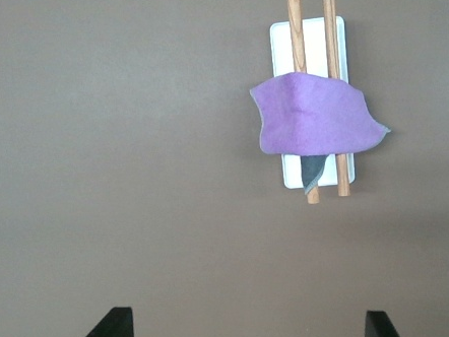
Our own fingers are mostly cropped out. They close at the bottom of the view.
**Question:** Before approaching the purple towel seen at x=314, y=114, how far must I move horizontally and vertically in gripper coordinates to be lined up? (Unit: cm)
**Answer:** 5 cm to the right, 12 cm up

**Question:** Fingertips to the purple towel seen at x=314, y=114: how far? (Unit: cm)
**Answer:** ~32 cm

